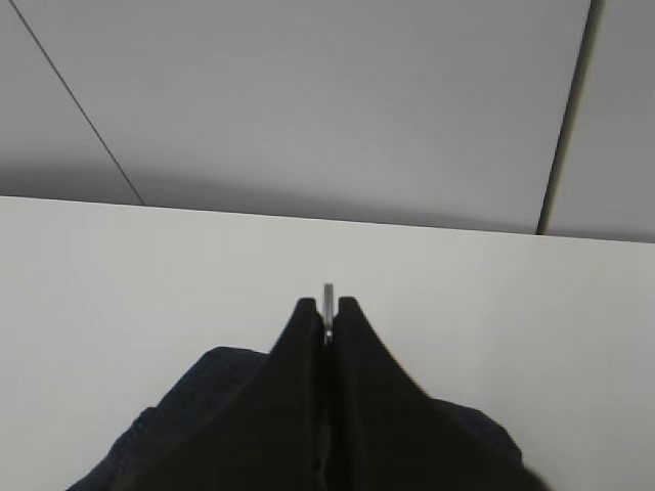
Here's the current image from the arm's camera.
Could you estimate how far the surface at (103, 376) is from the camera? In inches, please. No need to be exact.
15

Can you measure the surface at (340, 70) to the surface at (234, 411)? In inches, please. No need to be exact.
12

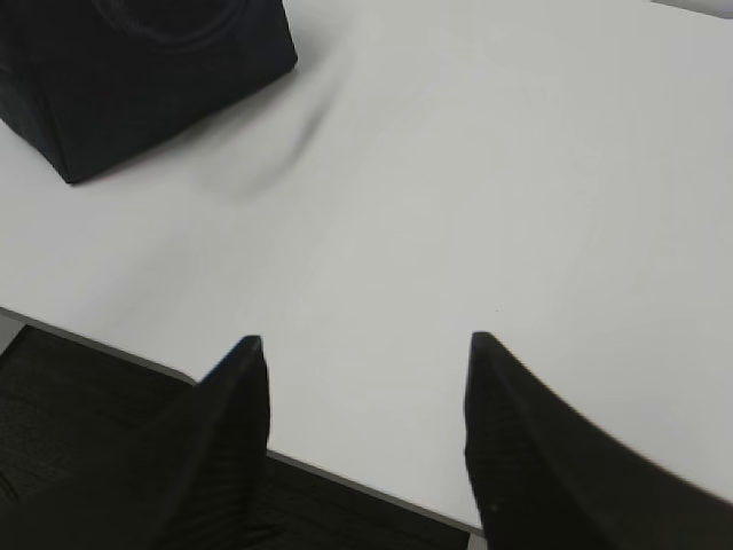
Could you estimate how far the surface at (156, 252) is from the camera? In inches, please. No need to be exact.
16

Can you measure the surface at (629, 196) to the surface at (156, 252)? In inches, please. No need to be exact.
14

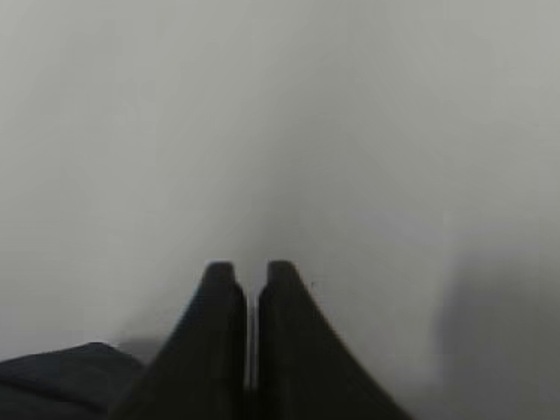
Could you estimate how far the surface at (425, 221) is from the camera? In inches, please. No need to be exact.
8

Can you measure the surface at (425, 221) to the surface at (228, 23)? In inches, please. No need to be exact.
4

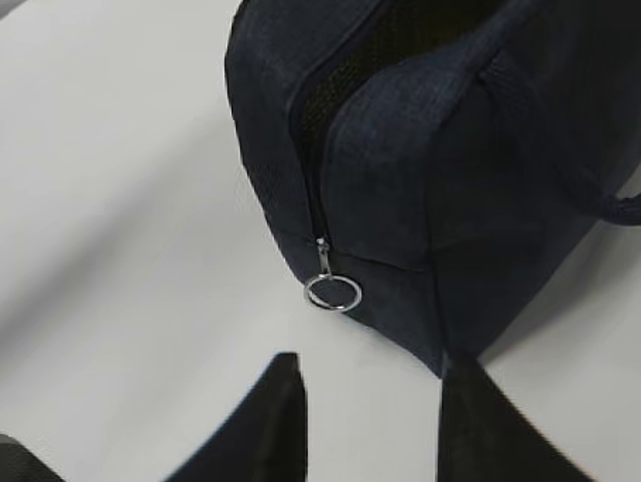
Could you estimate how far the surface at (119, 62) is from the camera? In inches, please. No need to be exact.
27

Can you measure the surface at (494, 407) to the surface at (182, 416)? In inches, please. No need to be exact.
14

